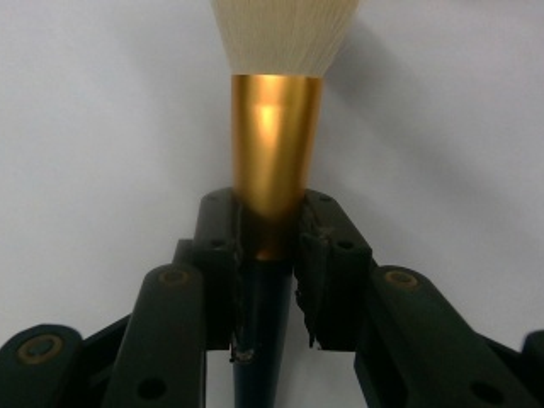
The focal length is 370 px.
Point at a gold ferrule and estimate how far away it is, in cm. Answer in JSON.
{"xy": [276, 99], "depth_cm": 7.3}
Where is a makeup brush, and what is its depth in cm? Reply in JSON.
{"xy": [283, 34], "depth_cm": 7.0}
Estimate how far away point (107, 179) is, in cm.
13.2
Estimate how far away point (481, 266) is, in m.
0.130
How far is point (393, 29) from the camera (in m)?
0.126
